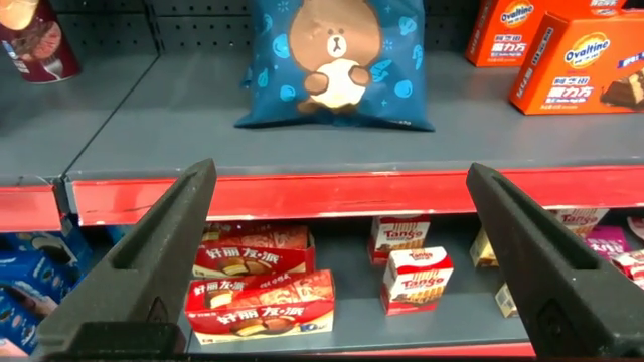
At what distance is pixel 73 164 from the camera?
29.7 centimetres

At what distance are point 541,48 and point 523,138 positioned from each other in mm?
101

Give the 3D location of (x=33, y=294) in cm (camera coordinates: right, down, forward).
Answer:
(-48.7, 19.6, 55.2)

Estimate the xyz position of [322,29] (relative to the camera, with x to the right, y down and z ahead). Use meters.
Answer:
(0.002, -0.135, 0.293)

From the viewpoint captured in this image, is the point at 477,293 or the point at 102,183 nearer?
the point at 102,183

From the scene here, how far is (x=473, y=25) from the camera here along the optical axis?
51.7 cm

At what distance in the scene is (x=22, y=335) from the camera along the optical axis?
1.768 ft

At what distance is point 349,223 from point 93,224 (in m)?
0.552

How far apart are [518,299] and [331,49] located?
26.1 centimetres

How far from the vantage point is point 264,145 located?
0.326 m

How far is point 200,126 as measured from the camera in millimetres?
351

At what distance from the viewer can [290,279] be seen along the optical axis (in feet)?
1.812

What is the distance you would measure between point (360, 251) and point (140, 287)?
2.226ft

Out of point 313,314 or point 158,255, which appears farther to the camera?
point 313,314

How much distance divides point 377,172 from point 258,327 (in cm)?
40.0

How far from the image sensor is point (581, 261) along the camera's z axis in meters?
0.080

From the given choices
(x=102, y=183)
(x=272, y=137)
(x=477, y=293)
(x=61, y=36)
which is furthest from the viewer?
(x=477, y=293)

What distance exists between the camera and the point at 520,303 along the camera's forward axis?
91 mm

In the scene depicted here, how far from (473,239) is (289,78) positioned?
63.4cm

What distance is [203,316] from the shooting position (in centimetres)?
52.1

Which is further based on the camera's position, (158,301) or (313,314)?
(313,314)

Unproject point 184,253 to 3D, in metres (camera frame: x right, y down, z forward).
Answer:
(-0.039, 0.022, 0.095)

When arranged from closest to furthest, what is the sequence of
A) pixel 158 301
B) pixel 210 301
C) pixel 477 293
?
1. pixel 158 301
2. pixel 210 301
3. pixel 477 293
